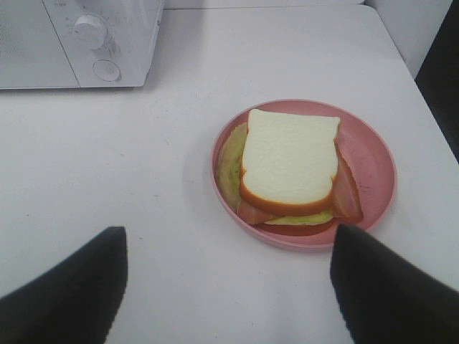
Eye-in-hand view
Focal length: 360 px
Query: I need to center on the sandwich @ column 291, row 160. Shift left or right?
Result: right
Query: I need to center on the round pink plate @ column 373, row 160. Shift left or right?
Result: right
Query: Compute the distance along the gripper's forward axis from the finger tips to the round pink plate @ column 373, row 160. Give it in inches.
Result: Looks like 11.6 in.
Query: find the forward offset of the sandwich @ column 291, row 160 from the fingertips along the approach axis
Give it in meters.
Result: Approx. 0.251 m.
